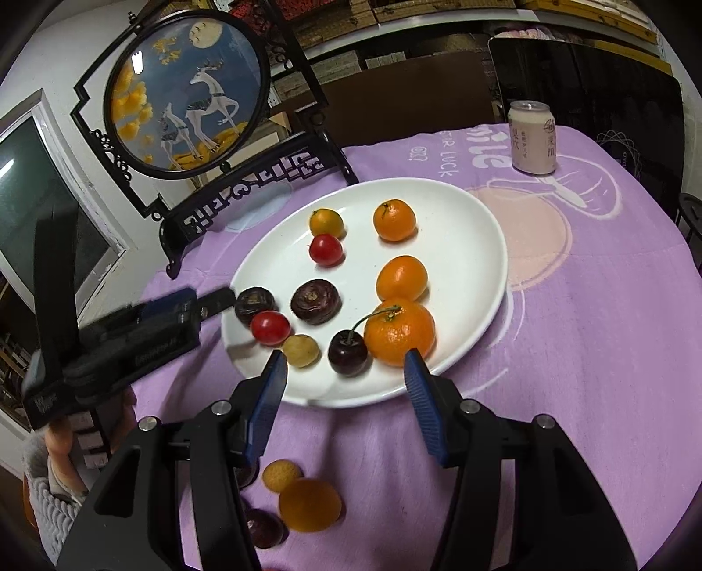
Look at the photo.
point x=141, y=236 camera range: 1.05 m
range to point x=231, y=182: 0.42 m
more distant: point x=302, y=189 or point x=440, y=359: point x=302, y=189
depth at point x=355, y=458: 0.15 m
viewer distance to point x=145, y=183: 1.02 m
